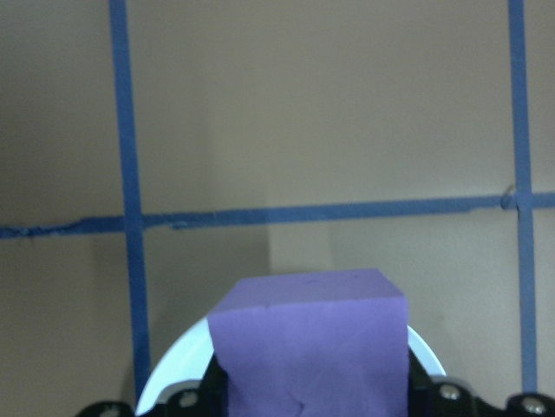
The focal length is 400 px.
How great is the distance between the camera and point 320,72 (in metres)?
0.243

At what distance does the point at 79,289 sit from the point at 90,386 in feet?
0.192

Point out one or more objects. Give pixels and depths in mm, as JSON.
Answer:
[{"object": "purple block", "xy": [309, 339], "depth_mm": 127}]

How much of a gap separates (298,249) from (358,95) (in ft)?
0.331

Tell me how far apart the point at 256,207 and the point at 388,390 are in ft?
0.456

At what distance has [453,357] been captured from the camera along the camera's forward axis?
9.93 inches

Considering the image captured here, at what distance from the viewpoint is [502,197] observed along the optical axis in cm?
25.2

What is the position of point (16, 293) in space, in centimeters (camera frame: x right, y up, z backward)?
(-15.6, -5.0, -23.6)

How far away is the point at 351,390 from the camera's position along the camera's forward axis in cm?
12.8

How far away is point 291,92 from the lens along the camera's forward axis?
242mm

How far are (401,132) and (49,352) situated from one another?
0.250 metres

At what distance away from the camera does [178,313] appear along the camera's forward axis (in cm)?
24.2

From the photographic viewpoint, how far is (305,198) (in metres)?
0.244

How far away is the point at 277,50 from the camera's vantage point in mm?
241

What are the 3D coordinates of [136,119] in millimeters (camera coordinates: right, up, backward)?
(-85, 52, -237)
